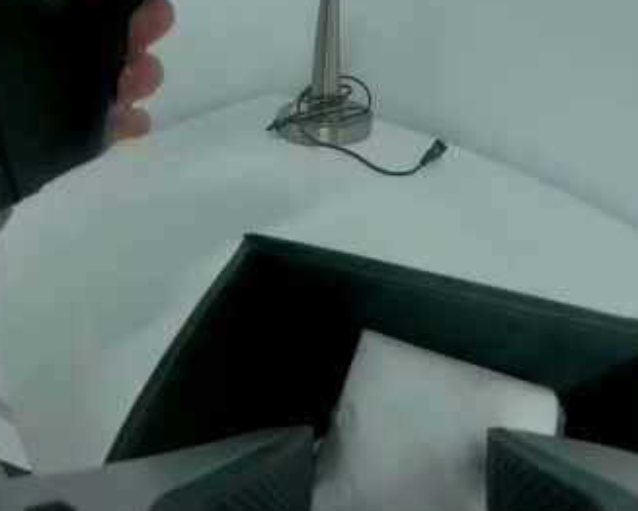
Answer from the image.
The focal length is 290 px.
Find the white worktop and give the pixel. column 598, row 246
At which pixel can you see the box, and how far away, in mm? column 402, row 299, 110 mm
